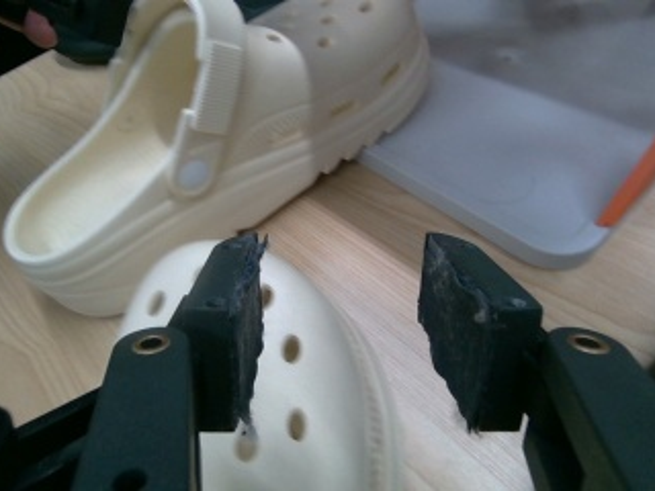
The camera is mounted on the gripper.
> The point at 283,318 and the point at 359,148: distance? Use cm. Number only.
13.9
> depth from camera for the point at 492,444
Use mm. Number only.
172
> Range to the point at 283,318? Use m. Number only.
0.148
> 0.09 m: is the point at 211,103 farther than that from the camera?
yes
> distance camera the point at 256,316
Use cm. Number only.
9.0
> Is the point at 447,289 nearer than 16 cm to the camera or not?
yes
